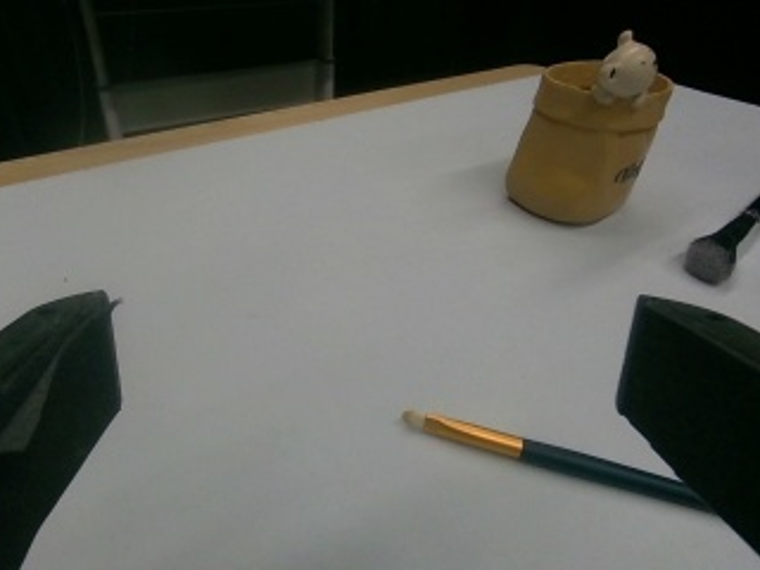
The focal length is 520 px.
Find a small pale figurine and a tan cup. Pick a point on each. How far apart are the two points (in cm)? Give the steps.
Small pale figurine: pixel (628, 72), depth ~ 25.8 cm
Tan cup: pixel (585, 141), depth ~ 28.9 cm
Offset across the image ~ 2.7 cm
Depth offset = 28.9 - 25.8 = 3.1 cm
Total distance = sqrt(offset across the image**2 + depth offset**2) = sqrt(2.7**2 + 3.1**2) = 4.1 cm
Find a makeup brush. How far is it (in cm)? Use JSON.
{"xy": [711, 255], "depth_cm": 27.0}
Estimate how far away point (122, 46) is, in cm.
152.8
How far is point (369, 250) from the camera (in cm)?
29.7
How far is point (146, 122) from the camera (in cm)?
165.1
